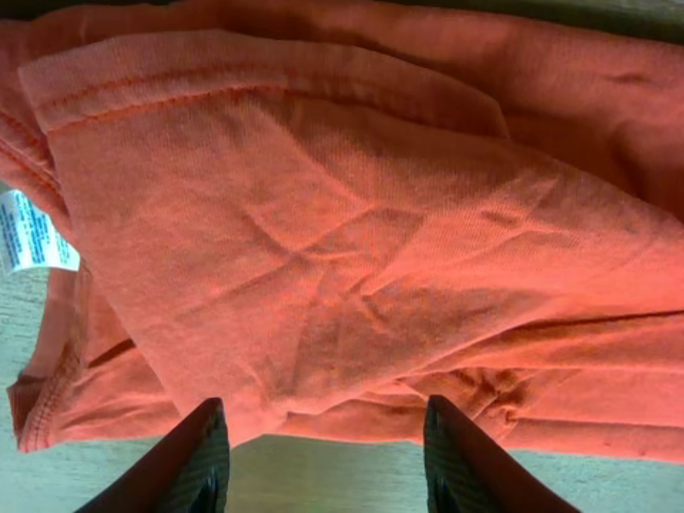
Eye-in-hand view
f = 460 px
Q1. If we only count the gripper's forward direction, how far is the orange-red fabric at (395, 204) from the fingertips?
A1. 3.6 centimeters

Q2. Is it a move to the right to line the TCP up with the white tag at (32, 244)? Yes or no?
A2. No

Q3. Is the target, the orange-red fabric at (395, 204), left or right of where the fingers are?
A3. Right

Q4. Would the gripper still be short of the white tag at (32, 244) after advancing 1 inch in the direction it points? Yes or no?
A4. Yes

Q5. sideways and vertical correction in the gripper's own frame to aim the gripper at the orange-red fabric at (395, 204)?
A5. Right 1.7 centimeters, then up 3.4 centimeters

